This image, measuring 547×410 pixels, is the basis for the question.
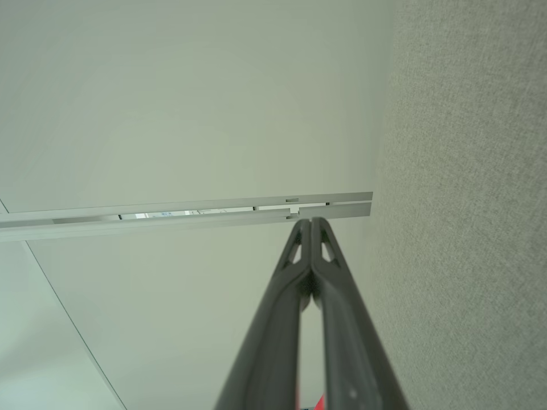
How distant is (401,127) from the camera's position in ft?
0.944

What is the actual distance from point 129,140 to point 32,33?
0.270 meters

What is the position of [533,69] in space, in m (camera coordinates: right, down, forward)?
(0.131, -0.068, 0.124)

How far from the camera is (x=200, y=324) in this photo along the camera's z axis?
958mm

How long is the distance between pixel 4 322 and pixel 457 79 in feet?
4.062

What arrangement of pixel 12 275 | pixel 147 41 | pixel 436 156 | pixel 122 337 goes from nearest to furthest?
pixel 436 156, pixel 147 41, pixel 12 275, pixel 122 337

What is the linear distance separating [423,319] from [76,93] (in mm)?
787

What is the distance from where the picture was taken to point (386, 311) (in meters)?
0.340

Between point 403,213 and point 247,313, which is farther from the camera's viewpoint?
point 247,313

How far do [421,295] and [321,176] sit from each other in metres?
0.510

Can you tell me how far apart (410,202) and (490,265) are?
0.368 feet

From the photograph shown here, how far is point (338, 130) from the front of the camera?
0.668 meters

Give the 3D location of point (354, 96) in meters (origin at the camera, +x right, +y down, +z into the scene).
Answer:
(0.186, -0.249, 0.626)

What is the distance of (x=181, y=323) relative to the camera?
37.39 inches

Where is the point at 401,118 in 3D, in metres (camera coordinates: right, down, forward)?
(0.136, -0.092, 0.285)

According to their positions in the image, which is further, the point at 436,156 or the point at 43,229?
the point at 43,229

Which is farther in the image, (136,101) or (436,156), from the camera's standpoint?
(136,101)

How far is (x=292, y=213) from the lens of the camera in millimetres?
776

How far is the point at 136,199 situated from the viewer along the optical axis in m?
0.766

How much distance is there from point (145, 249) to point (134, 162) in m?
0.245

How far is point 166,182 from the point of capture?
749 mm

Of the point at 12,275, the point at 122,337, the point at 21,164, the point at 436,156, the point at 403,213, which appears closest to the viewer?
the point at 436,156

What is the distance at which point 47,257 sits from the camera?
32.01 inches
